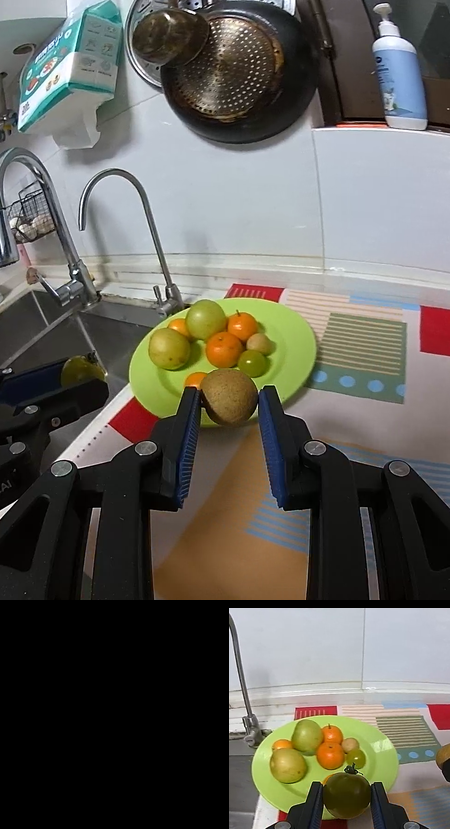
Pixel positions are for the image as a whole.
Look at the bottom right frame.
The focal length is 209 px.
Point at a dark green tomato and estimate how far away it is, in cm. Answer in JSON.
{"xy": [347, 795], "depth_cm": 10.9}
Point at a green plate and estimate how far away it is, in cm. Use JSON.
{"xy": [383, 755], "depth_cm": 31.4}
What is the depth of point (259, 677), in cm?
40.2
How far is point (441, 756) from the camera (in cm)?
14.5
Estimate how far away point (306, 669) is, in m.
0.406
